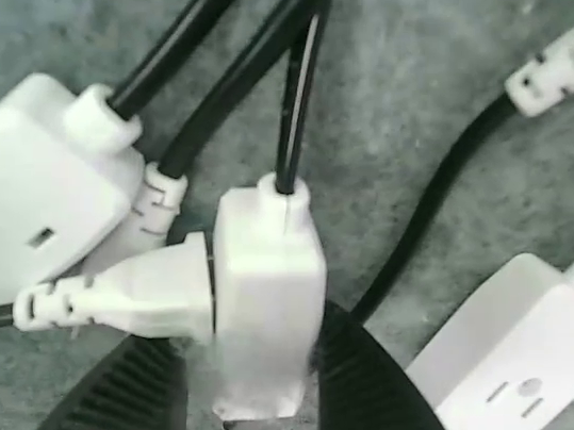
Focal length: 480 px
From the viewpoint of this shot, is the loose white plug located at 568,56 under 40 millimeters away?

No

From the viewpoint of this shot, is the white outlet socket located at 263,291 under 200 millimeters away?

Yes

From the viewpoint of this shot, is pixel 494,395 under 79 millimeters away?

No

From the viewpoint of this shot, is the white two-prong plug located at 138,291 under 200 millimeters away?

Yes

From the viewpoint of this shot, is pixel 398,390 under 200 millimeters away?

Yes

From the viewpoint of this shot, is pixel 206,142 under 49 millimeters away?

No

